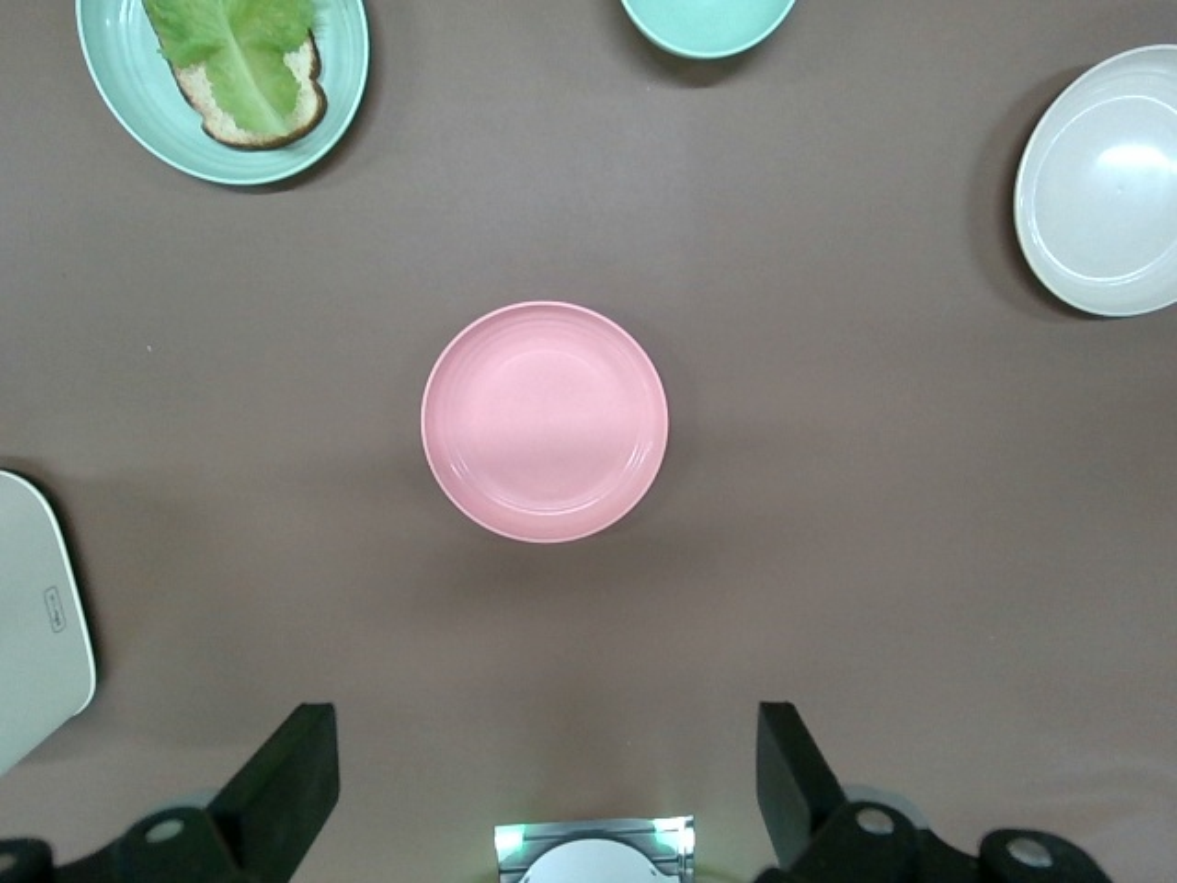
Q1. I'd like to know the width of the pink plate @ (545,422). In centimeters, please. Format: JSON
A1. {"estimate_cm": 19.8}

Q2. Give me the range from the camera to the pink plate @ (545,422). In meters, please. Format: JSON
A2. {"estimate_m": 0.593}

